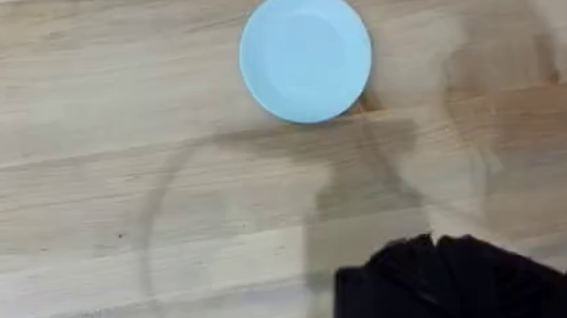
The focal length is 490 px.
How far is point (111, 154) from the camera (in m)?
0.430
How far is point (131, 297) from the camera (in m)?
0.442
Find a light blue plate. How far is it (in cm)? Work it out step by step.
Position in the image: (305, 54)
Opposite edges: (240, 55), (371, 55)
Size in the image = 371 - 240 = 131 px
True size ≈ 11.4 cm
Depth = focal length * true size / size in the image = 490 * 11.4 / 131 = 42.6 cm
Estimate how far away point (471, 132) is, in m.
0.445
